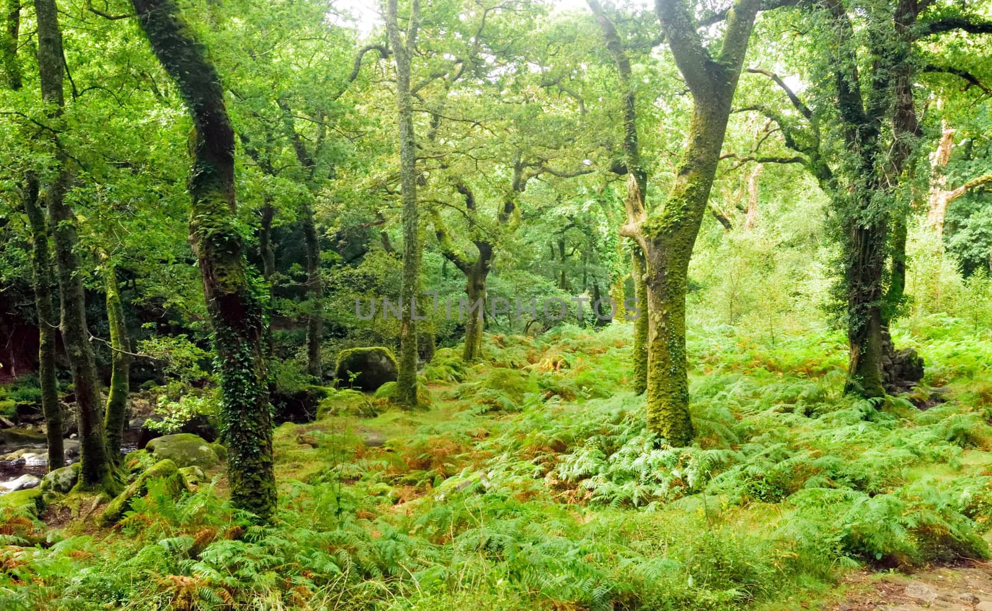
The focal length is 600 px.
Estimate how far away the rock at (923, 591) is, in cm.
446.9
